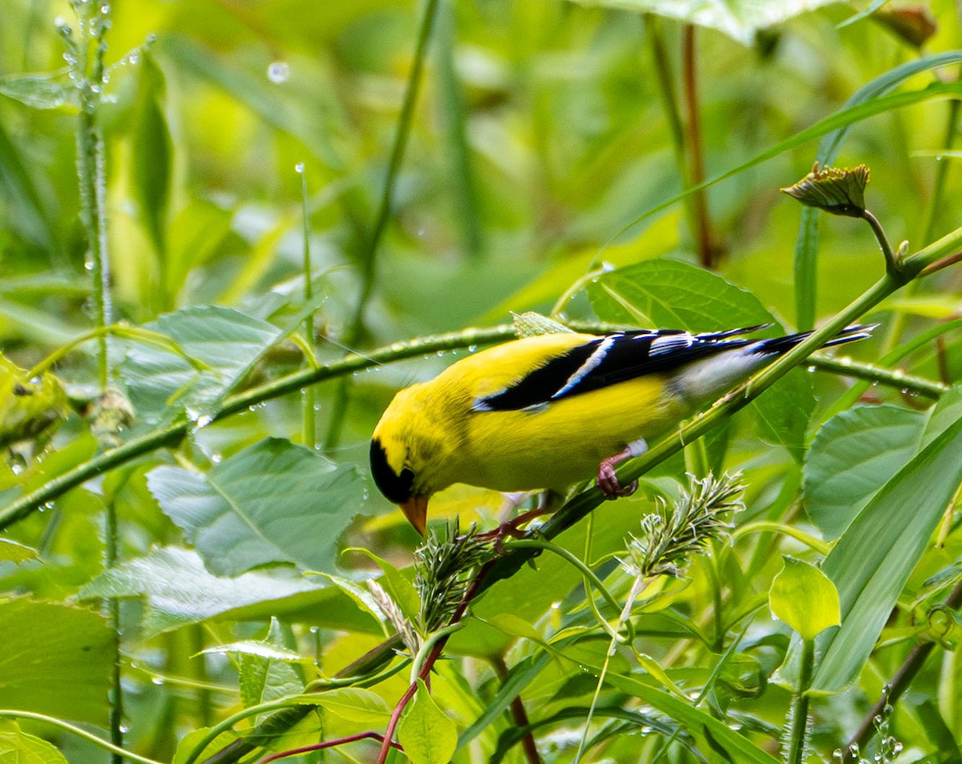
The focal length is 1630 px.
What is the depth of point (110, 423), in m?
0.333
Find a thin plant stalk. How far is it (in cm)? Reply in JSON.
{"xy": [309, 320], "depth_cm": 33.9}
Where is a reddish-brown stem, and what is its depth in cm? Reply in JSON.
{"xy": [697, 150], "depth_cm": 48.2}
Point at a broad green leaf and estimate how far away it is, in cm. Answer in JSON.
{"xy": [221, 596], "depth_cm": 31.3}
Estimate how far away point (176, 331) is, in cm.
32.1
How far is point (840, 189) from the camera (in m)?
0.268
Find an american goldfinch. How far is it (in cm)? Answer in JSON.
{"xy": [555, 410], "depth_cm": 38.9}
